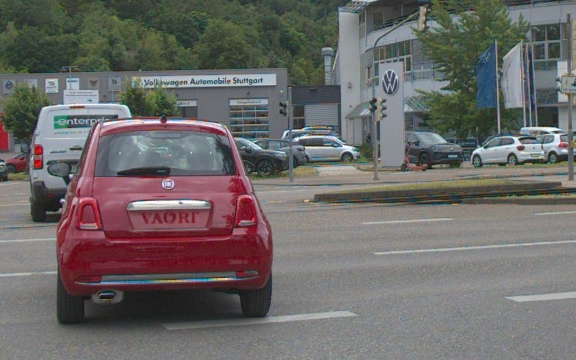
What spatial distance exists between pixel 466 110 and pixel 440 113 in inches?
87.6

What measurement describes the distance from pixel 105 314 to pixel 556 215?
10507 mm

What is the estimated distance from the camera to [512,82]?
65300 millimetres

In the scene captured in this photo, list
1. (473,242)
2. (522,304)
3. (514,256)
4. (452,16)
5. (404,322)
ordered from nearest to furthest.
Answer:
(404,322), (522,304), (514,256), (473,242), (452,16)

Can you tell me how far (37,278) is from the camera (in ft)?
34.1

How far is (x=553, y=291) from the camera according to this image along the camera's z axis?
30.1ft

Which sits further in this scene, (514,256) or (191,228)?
(514,256)

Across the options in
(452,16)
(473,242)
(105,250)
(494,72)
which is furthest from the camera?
(452,16)

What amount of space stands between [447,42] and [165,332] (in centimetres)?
6241

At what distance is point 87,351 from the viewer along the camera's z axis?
23.4 feet

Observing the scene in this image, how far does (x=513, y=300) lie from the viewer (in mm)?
8780

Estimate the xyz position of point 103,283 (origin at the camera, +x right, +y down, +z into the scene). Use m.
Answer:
(-1.26, 0.67, 7.23)

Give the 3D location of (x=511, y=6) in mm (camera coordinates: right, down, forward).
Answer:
(16676, -12365, 75610)

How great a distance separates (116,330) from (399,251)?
4949 millimetres

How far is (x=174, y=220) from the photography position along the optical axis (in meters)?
7.37

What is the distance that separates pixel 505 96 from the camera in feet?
215

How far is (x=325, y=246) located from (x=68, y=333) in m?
5.57

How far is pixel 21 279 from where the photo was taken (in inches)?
408

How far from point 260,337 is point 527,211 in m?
10.6

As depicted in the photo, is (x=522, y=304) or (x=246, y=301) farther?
(x=522, y=304)

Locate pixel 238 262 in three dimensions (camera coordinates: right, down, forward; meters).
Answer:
(-0.34, 0.55, 7.35)

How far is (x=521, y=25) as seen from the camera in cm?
6925

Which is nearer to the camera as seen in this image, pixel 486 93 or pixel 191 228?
pixel 191 228
